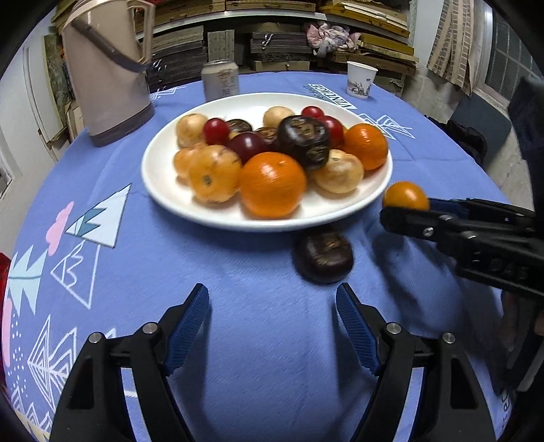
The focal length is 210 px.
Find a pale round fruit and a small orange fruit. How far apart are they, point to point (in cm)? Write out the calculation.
Pale round fruit: at (342, 172), depth ~ 15.2 cm
Small orange fruit: at (272, 180), depth ~ 13.2 cm
Gap in the image plane ~ 5.6 cm
Depth gap = 15.2 - 13.2 = 2.0 cm
Straight-line distance = sqrt(gap in the image plane**2 + depth gap**2) = sqrt(5.6**2 + 2.0**2) = 5.9 cm
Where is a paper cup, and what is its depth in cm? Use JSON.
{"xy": [361, 75], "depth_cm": 33.5}
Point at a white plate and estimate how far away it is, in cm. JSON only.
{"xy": [316, 209], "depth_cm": 16.5}
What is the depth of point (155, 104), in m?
0.37
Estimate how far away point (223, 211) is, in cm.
16.1
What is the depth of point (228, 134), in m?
0.18
